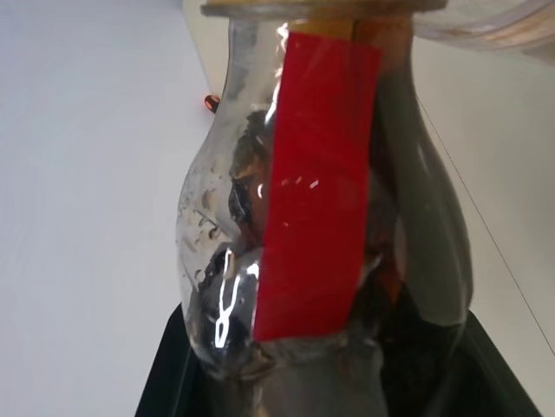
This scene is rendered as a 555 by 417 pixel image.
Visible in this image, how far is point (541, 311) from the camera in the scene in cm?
23.0

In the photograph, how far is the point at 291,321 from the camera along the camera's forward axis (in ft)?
0.206

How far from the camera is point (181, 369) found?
0.061m

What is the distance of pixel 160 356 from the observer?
66 mm

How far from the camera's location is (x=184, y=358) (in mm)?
62

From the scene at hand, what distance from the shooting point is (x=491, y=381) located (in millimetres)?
61

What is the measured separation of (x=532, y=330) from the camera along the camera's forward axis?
239 millimetres

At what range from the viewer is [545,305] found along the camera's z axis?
0.744ft
